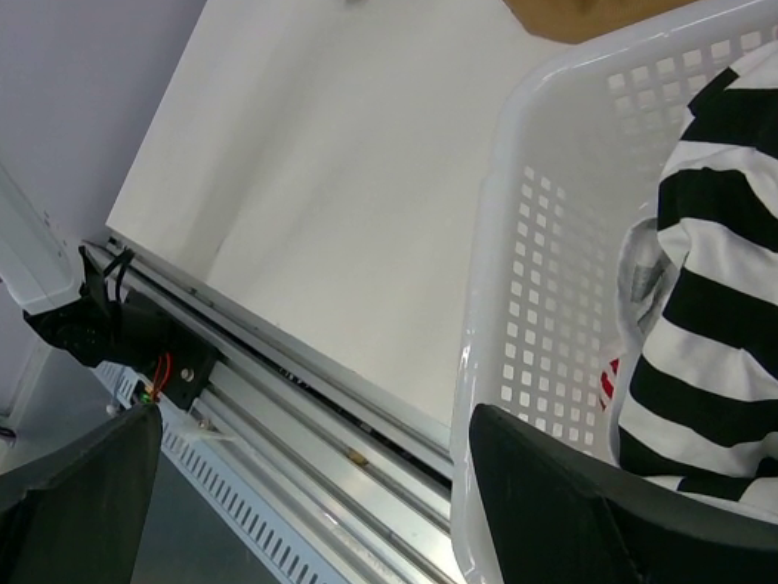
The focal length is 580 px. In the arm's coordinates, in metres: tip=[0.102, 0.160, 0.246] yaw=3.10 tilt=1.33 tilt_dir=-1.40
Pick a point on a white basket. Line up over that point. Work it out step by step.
White basket: at (589, 126)
Spot straight below the gripper: (602, 492)
Offset right in the picture: about 0.048 m (measured parallel to the ground, though from here the point appears left of the landing spot)
Offset up in the picture: about 0.171 m
Picture right, in the arm's axes = (cos(yaw), sin(yaw)) = (cos(3.10), sin(3.10)) = (-0.999, 0.042)
Picture up, in the arm's axes = (-sin(yaw), cos(yaw)) = (-0.042, -0.999)
Move = offset right * picture right + offset up * picture up = 0.048 * (-0.999, 0.042) + 0.171 * (-0.042, -0.999) = (-0.055, -0.169) m
New position = tip + move = (0.102, 0.160) + (-0.055, -0.169) = (0.047, -0.009) m
Distance to move = sqrt((-0.055)^2 + (-0.169)^2) = 0.178 m
Already lined up (within 0.02 m)? 0.178 >= 0.02, so no
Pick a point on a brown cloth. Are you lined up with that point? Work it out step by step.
Brown cloth: at (573, 11)
Spot straight below the gripper: (602, 492)
Offset right in the picture: about 0.046 m (measured parallel to the ground, though from here the point appears left of the landing spot)
Offset up in the picture: about 0.301 m
Picture right, in the arm's axes = (cos(yaw), sin(yaw)) = (cos(3.10), sin(3.10)) = (-0.999, 0.042)
Picture up, in the arm's axes = (-sin(yaw), cos(yaw)) = (-0.042, -0.999)
Move = offset right * picture right + offset up * picture up = 0.046 * (-0.999, 0.042) + 0.301 * (-0.042, -0.999) = (-0.059, -0.299) m
New position = tip + move = (0.102, 0.160) + (-0.059, -0.299) = (0.043, -0.139) m
Distance to move = sqrt((-0.059)^2 + (-0.299)^2) = 0.305 m
Lined up (within 0.02 m)? 0.305 >= 0.02, so no
